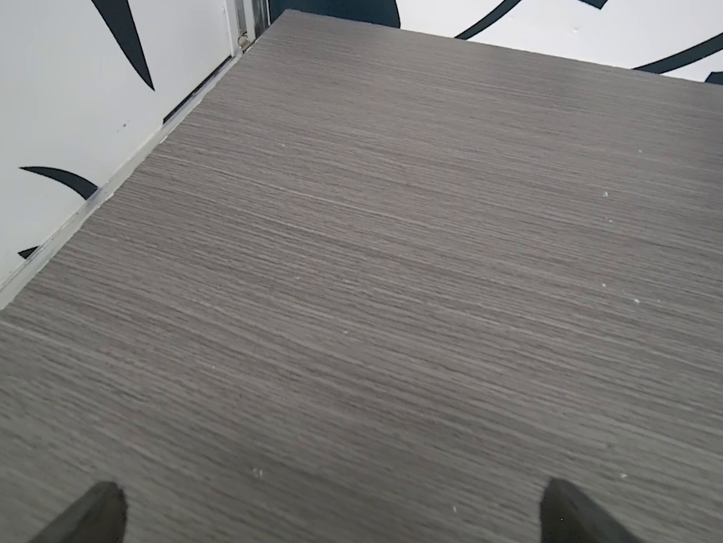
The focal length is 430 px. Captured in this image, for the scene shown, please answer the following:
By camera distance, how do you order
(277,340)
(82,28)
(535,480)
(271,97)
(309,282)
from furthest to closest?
1. (271,97)
2. (82,28)
3. (309,282)
4. (277,340)
5. (535,480)

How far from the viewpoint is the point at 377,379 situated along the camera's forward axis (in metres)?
0.186

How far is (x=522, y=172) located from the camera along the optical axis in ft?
0.945

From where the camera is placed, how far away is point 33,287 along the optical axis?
0.203 m

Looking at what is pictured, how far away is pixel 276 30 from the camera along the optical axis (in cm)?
40.1

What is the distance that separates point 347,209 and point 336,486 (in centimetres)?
14.3

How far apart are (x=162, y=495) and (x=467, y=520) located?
10.9 centimetres

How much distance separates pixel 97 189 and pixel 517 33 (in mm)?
381

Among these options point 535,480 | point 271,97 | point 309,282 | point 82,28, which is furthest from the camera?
point 271,97

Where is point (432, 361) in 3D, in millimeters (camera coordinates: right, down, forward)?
(30, 37, 194)

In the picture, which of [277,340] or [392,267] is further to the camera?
[392,267]

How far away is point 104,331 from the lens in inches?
7.47

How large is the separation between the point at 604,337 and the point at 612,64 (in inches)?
11.80

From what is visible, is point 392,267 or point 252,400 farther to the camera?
point 392,267

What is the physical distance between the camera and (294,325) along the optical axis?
0.199 metres

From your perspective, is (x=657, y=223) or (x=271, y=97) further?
(x=271, y=97)

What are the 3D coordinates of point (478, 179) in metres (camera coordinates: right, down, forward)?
(0.072, -0.054, 0.279)

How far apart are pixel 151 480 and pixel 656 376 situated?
211mm

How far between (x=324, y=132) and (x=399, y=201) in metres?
0.082

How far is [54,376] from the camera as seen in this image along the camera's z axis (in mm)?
174

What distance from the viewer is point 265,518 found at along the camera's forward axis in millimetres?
149

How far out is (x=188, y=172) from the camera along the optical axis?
0.266 m

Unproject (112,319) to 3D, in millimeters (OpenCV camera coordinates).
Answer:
(-119, 21, 194)
